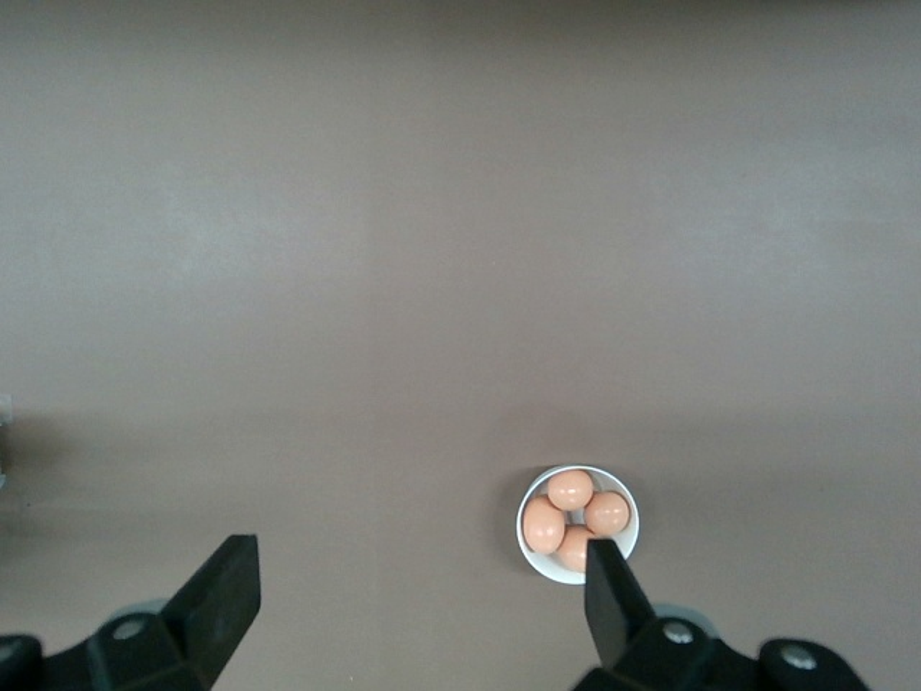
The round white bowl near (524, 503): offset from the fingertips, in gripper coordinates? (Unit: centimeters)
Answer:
right 7.4 cm, down 13.8 cm, forward 37.3 cm
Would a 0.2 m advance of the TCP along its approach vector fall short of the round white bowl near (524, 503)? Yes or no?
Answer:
yes
